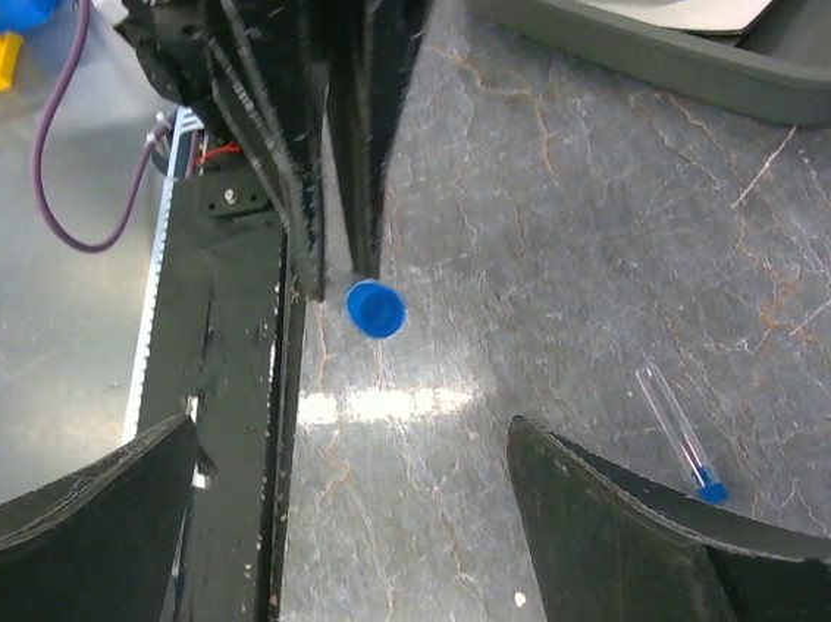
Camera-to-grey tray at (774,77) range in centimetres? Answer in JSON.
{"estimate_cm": 31.5}
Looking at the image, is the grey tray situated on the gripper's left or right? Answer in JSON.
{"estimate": "right"}
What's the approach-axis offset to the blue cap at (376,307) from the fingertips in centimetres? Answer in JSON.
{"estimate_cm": 1.4}
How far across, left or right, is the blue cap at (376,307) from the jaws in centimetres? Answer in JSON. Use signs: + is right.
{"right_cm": 0.6}
